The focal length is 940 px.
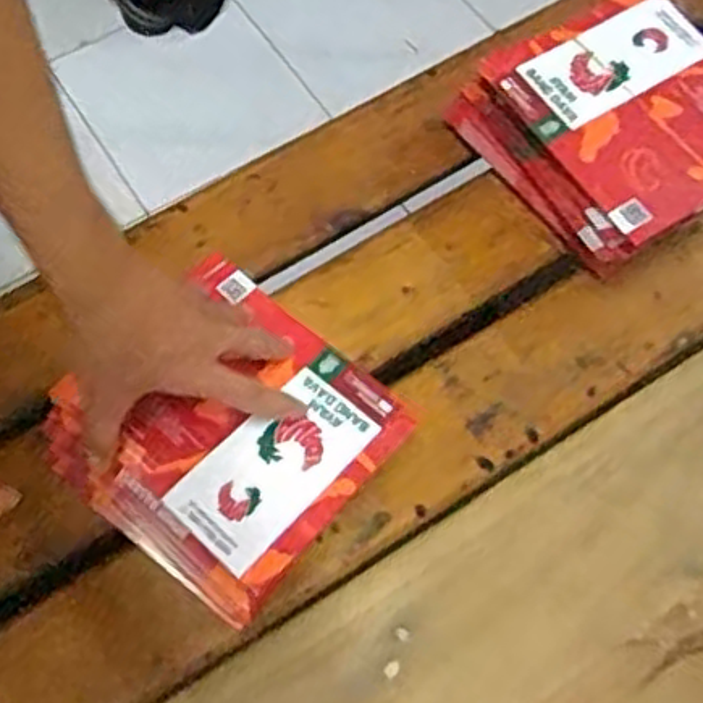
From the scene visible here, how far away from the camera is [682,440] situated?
2.299ft

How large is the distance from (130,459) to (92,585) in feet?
0.324

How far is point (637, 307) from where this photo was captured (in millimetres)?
743

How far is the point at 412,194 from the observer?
0.751 meters

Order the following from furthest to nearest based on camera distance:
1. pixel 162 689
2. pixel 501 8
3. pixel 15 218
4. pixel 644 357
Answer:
pixel 501 8
pixel 644 357
pixel 162 689
pixel 15 218

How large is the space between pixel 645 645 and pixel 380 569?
0.556 feet

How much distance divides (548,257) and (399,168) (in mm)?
133

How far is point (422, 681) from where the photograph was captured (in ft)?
1.979

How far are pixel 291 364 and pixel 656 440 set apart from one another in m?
0.261

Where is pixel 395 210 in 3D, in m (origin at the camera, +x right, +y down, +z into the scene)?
(0.032, -0.112, 0.745)

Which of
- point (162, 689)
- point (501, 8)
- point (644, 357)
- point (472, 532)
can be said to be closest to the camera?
point (162, 689)

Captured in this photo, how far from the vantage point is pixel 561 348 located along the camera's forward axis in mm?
719

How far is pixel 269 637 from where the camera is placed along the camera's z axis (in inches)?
23.54

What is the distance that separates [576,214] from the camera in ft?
2.321

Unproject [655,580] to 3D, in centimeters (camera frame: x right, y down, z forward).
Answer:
(19.0, 14.4, 65.8)

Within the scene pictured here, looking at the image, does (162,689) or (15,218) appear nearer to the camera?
(15,218)

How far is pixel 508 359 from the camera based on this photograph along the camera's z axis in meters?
0.711

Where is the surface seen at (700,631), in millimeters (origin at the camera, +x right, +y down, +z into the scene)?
(214, 172, 650)

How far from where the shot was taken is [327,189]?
745mm

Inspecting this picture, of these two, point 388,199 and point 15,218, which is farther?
point 388,199

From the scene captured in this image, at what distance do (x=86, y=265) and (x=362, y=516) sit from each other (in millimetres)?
280

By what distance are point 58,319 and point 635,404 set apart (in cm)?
41.7

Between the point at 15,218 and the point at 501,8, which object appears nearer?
the point at 15,218
